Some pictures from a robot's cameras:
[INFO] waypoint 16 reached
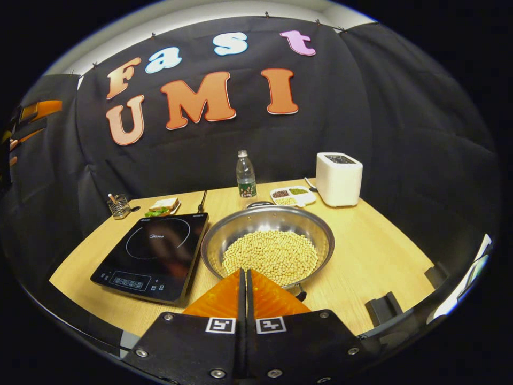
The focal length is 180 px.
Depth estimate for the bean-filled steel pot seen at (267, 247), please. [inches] 13.9 inches
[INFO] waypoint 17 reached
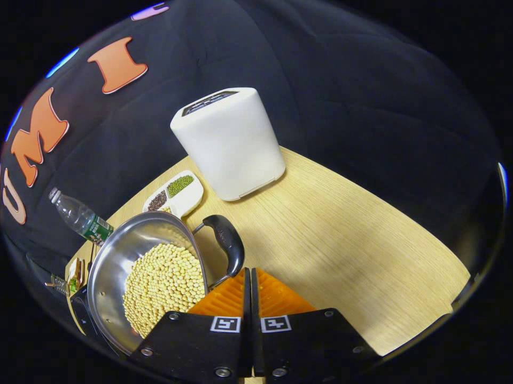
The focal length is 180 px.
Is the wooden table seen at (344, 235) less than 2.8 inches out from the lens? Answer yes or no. no
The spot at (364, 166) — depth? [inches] 21.9 inches
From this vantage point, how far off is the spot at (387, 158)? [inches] 17.9 inches
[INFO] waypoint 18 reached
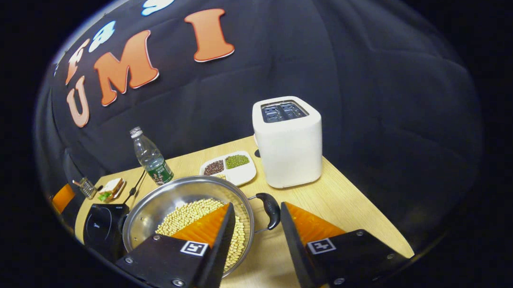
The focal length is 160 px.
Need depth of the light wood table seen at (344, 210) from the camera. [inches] 8.1 inches
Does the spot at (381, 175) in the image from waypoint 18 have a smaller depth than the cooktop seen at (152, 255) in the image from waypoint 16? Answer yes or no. no
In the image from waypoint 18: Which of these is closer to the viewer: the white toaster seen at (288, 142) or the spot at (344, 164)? the white toaster seen at (288, 142)
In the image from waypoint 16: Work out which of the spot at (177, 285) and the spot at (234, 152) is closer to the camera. the spot at (177, 285)
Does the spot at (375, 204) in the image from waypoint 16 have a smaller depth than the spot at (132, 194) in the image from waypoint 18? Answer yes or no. no
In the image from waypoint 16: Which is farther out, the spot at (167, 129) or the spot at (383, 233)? the spot at (167, 129)
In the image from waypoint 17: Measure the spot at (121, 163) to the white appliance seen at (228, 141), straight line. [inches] 18.2 inches
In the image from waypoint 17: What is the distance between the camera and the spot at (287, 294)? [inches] 3.6 inches
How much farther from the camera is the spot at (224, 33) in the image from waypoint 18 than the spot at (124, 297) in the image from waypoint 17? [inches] 10.2 inches
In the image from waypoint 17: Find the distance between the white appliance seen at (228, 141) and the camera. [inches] 7.3 inches
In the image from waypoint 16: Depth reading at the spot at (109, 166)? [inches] 27.5 inches
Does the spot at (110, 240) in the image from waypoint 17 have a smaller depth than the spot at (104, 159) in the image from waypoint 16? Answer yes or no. yes
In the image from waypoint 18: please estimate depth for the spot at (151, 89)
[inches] 17.8 inches
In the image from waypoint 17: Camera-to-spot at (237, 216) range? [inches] 9.2 inches
